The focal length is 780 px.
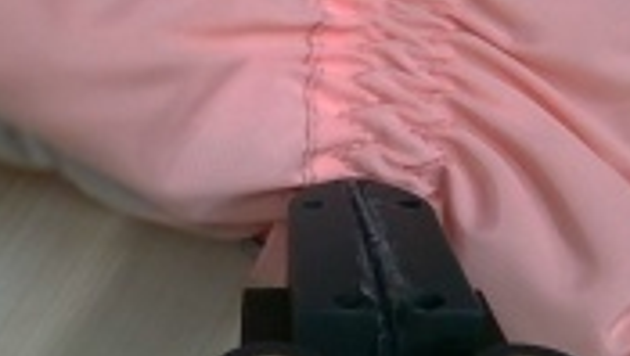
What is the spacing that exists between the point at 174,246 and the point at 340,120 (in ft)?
0.115

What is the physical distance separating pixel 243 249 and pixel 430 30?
4.7 cm

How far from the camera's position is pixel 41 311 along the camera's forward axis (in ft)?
0.400

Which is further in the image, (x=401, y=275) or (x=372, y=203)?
(x=372, y=203)

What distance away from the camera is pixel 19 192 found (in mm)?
127

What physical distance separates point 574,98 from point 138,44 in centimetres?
7.0

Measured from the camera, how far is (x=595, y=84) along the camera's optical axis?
12.6 centimetres

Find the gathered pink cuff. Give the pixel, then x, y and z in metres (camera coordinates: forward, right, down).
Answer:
[527, 106], at (0.123, 0.033, -0.011)

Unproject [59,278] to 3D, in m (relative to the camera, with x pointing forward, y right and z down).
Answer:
(0.124, -0.041, 0.016)

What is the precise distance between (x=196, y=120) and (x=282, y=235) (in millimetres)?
26

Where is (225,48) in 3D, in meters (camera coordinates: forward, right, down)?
(0.130, -0.015, -0.022)

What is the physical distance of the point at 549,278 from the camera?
11.1cm

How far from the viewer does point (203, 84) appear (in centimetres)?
12.8

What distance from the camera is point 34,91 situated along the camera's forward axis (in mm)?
123

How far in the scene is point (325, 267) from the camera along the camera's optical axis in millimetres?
88

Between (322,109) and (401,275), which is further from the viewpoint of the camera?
(322,109)

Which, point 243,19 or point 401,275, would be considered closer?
point 401,275

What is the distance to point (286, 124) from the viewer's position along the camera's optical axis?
4.59 inches
